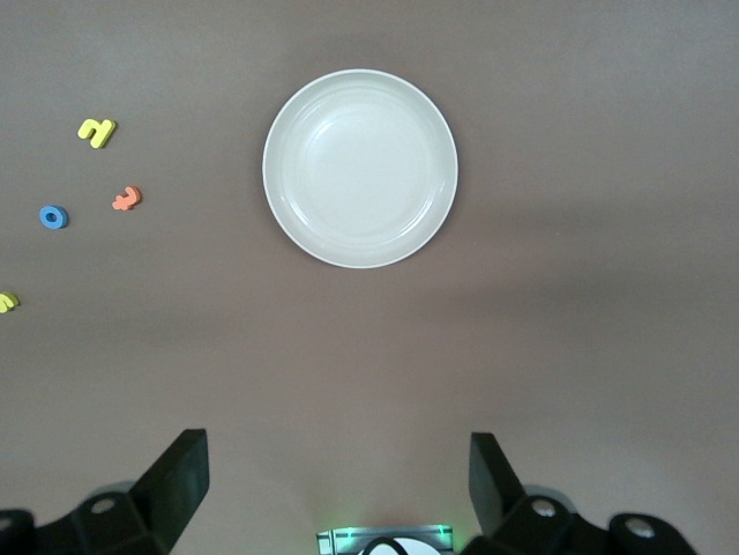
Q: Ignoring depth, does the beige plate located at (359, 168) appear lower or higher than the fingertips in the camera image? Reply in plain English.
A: The beige plate located at (359, 168) is higher in the camera image.
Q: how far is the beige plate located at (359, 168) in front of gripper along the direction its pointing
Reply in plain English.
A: 32.3 cm more.
